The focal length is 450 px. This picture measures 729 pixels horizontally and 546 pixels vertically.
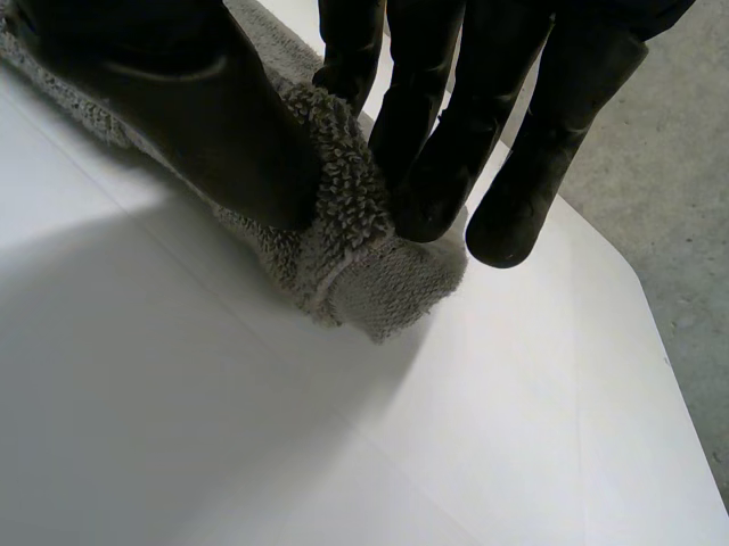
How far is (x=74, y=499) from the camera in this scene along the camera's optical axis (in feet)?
0.276

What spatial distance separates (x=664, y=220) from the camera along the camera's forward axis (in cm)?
55.6

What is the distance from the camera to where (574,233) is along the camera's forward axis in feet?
1.543

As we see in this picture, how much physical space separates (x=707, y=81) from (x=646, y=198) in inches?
5.43

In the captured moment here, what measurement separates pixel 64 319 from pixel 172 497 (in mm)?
46

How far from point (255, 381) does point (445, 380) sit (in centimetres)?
8.0

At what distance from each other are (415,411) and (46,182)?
0.128m

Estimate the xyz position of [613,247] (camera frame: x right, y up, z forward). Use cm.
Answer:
(32.8, 2.8, 57.8)

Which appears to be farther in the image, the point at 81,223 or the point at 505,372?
the point at 505,372

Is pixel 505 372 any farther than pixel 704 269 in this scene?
No

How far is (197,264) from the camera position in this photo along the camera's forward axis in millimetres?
132

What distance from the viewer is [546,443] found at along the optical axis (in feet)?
0.614

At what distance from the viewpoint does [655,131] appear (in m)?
0.524

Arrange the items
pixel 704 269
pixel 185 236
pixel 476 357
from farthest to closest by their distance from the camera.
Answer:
pixel 704 269
pixel 476 357
pixel 185 236

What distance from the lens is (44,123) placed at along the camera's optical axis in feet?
0.418

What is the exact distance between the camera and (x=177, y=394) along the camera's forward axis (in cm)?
10.6

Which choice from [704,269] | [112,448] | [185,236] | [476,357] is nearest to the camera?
[112,448]

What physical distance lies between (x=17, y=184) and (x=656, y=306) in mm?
691

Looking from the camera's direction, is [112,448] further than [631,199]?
No

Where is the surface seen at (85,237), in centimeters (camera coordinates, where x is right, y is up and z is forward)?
(-7.1, 0.8, 11.5)

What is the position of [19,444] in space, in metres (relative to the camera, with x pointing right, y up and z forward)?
(-0.064, -0.033, 0.084)

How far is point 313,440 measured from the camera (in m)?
0.121
